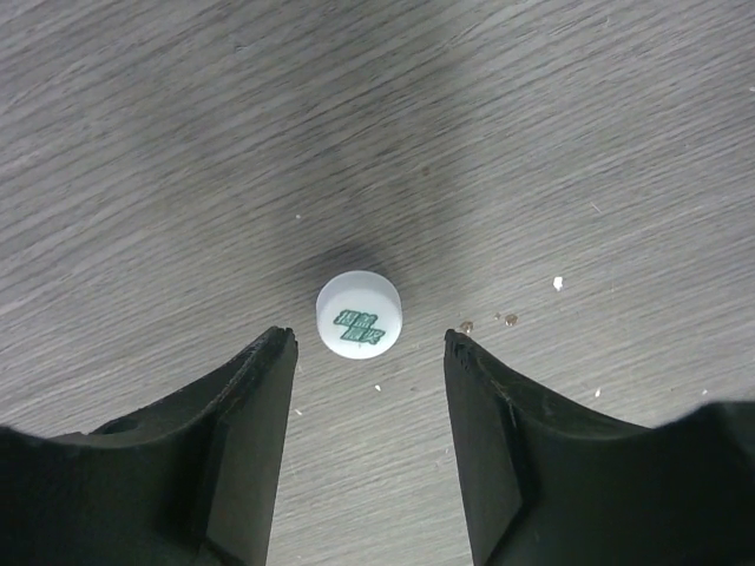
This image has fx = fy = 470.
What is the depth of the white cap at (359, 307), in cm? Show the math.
Real span ≈ 3.1 cm
Edges: (359, 271), (359, 359)
Apparent span = 359 − 271 = 88 px
Depth = focal length × real span / apparent span = 470 × 3.1 / 88 = 16.6 cm
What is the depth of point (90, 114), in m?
0.131
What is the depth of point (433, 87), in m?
0.134
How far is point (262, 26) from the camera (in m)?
0.124
